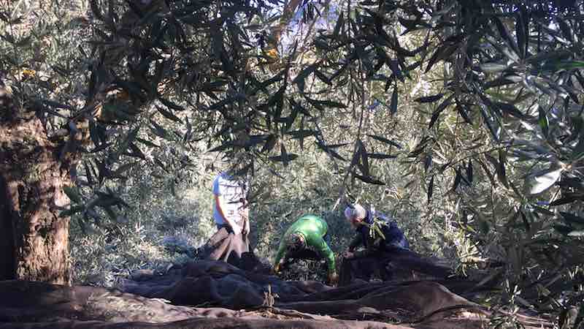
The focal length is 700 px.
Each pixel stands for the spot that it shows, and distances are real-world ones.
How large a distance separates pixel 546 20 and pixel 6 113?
2.29 meters

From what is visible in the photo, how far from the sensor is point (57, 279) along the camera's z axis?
11.3 feet

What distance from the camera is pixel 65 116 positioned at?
106 inches

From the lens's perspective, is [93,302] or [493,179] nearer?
[493,179]

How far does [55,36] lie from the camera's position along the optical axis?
13.0 ft

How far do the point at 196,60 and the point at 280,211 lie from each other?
27.9ft

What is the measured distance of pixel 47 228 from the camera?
3.15 metres

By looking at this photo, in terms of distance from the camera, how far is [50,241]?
331 centimetres

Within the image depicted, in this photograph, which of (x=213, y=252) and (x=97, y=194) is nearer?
(x=97, y=194)

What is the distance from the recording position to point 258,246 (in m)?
11.8

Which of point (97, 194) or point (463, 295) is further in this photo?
point (463, 295)

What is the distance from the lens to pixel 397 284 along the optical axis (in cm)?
443

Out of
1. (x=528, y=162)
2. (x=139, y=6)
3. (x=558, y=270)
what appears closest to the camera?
(x=558, y=270)

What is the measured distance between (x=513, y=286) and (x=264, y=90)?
40.6 inches

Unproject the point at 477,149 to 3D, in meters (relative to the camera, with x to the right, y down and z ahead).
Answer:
(0.80, -0.06, 3.04)

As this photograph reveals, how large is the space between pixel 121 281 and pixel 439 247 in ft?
10.7

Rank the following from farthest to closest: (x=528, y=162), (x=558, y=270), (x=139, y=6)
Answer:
(x=528, y=162)
(x=139, y=6)
(x=558, y=270)

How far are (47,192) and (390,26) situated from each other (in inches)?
68.3

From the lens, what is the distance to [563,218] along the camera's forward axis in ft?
5.83

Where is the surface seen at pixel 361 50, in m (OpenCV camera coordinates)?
(0.22, -0.36, 2.24)

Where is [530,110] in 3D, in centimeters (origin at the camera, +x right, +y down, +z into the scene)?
(84, -19, 249)

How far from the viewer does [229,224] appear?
8781 millimetres

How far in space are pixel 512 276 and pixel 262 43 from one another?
1.41 metres
